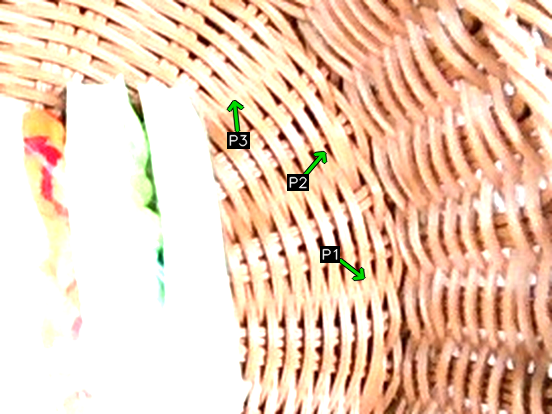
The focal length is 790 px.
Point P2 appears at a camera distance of 20.0 centimeters.
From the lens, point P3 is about 19.7 centimeters away.
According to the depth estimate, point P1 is 20.5 centimeters from the camera.
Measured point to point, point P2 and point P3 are 2.5 centimeters apart.
